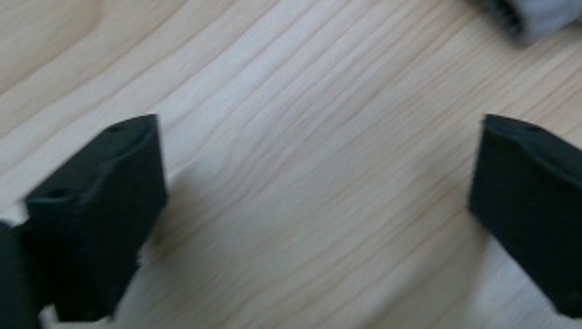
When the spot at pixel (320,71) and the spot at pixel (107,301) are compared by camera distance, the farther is the spot at pixel (320,71).
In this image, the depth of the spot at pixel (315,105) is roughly 11.3 centimeters.
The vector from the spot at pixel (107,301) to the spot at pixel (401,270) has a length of 6.3 centimeters.
